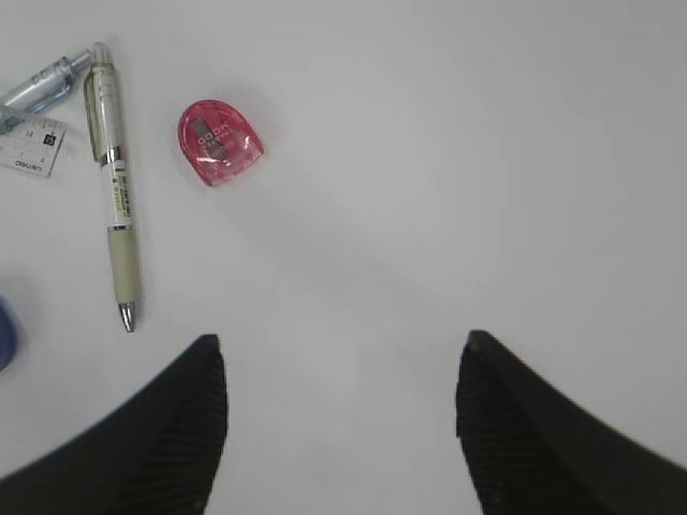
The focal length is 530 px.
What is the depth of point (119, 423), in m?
0.080
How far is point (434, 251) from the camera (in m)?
0.307
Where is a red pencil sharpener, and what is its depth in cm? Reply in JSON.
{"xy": [220, 144], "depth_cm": 27.4}
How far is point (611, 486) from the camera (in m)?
0.065
